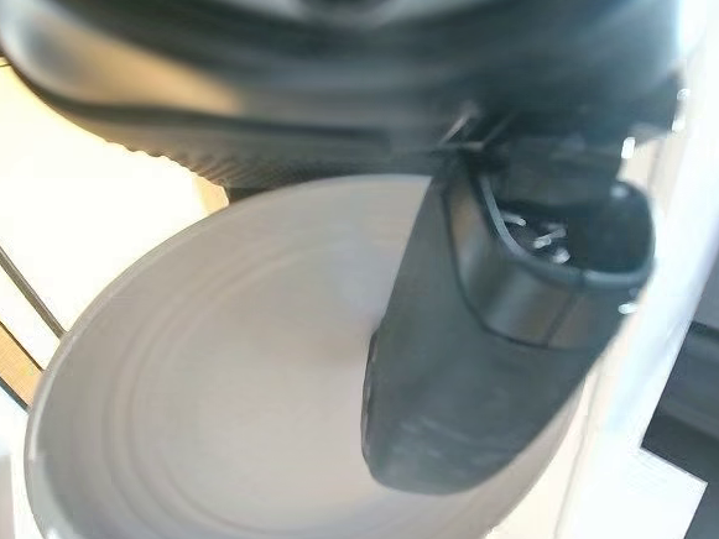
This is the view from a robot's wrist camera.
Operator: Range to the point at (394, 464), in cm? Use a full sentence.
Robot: The z-distance from the camera to the point at (394, 464) is 10.8 cm.
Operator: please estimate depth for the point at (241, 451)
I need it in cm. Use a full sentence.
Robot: The distance from the camera to the point at (241, 451) is 13.6 cm.
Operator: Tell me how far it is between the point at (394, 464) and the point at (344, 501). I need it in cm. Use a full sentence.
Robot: A string stretched from the point at (394, 464) to the point at (344, 501) would measure 7.2 cm.
